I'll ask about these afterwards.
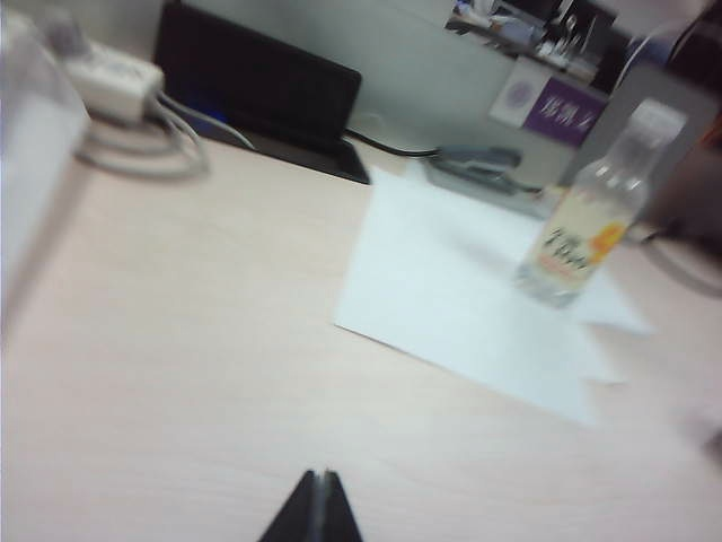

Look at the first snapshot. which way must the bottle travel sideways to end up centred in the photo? left
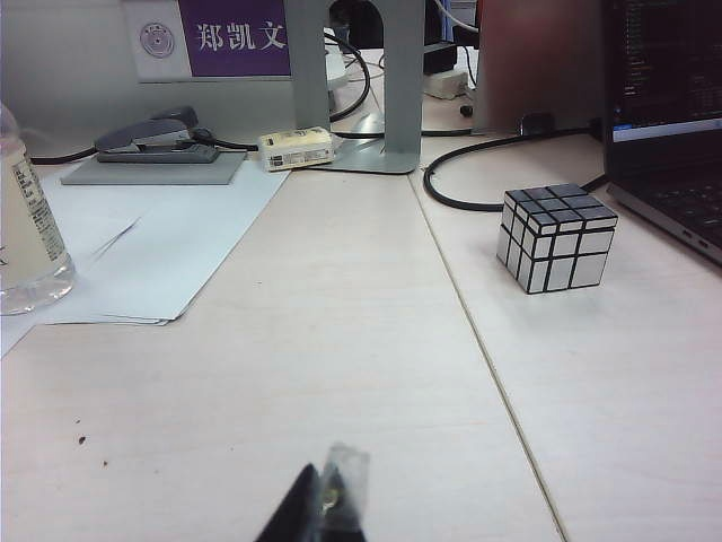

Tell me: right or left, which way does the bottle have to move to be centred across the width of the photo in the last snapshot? right
